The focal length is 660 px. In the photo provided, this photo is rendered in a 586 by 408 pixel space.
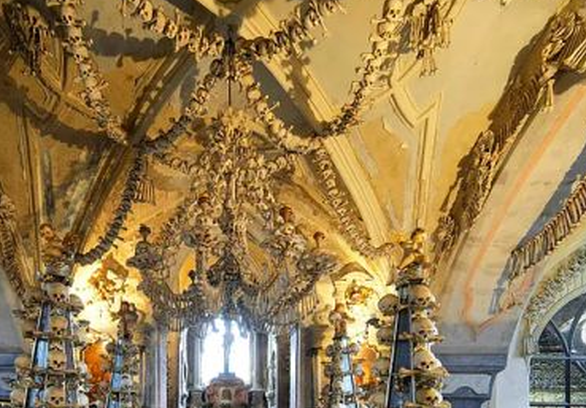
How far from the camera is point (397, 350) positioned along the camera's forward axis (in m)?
5.19

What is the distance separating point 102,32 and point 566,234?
17.7ft

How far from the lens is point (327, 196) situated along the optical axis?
7.85 metres

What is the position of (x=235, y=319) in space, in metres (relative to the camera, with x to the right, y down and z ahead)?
(-0.80, 1.62, 9.12)

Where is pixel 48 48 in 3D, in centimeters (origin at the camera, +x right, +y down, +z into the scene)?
(-233, -148, 621)

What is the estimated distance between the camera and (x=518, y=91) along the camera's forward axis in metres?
6.64

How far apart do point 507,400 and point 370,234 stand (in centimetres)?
379

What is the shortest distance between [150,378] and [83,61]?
6378 millimetres

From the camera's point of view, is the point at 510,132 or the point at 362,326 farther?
the point at 362,326

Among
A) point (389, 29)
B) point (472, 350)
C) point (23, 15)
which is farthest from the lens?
point (472, 350)

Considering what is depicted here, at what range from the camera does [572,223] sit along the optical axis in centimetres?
746

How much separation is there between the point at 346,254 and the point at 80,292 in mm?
3778

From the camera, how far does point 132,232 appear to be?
9.25m

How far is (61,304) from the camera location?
4.85 m

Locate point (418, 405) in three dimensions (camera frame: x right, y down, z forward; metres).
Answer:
(0.89, 1.45, 4.78)

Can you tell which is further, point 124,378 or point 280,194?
point 280,194

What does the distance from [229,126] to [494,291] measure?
173 inches

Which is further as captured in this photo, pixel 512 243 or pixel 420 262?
pixel 512 243

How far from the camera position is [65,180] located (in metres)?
7.90

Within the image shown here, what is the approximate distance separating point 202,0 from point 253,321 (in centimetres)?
478

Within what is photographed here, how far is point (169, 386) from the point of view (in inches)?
491

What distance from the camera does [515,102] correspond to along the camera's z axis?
22.0 feet

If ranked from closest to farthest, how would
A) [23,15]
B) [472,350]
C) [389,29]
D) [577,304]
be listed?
[389,29] < [23,15] < [472,350] < [577,304]
